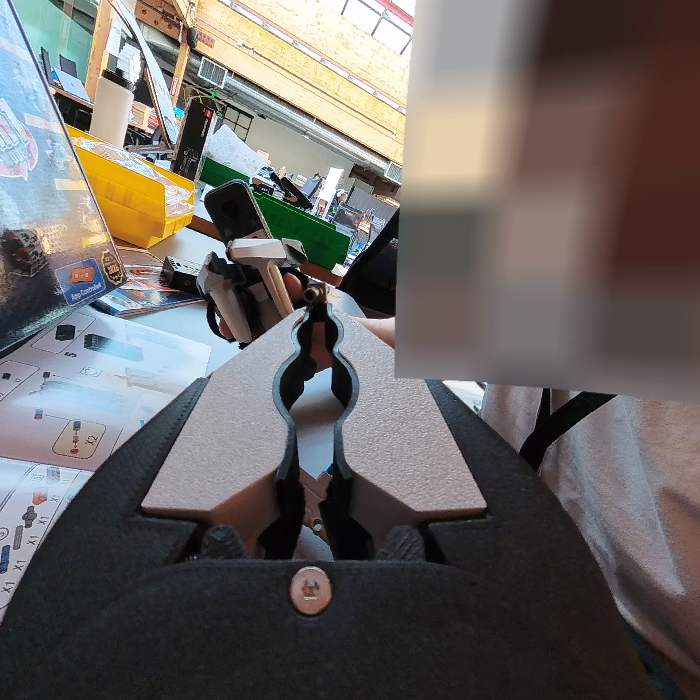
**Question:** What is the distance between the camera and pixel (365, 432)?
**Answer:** About 80 mm from the camera.

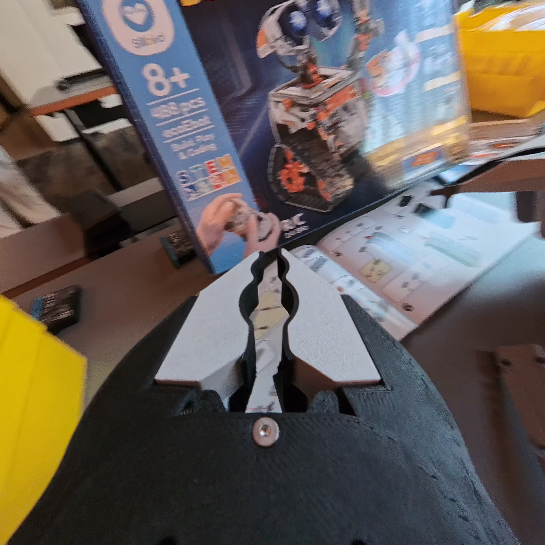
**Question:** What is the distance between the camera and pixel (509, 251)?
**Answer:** About 217 mm from the camera.

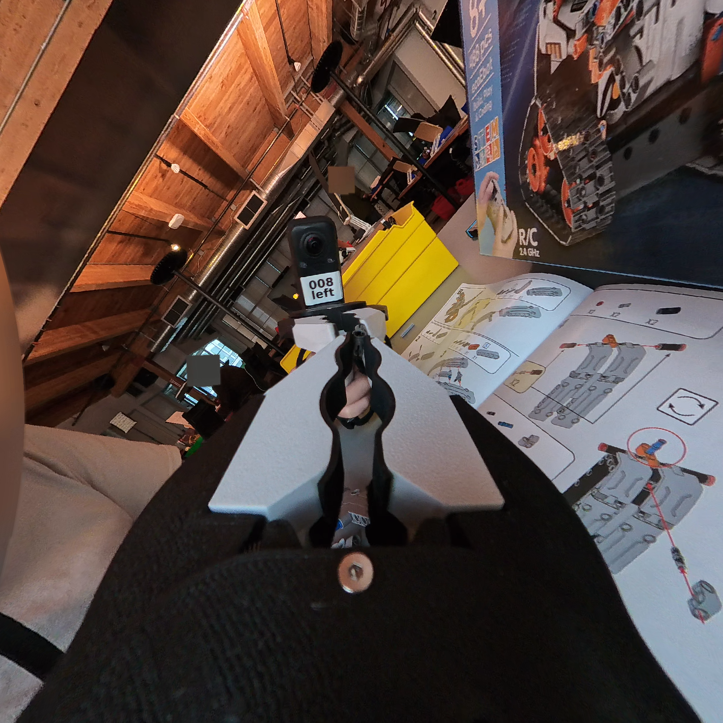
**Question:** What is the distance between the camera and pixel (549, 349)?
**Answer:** About 172 mm from the camera.

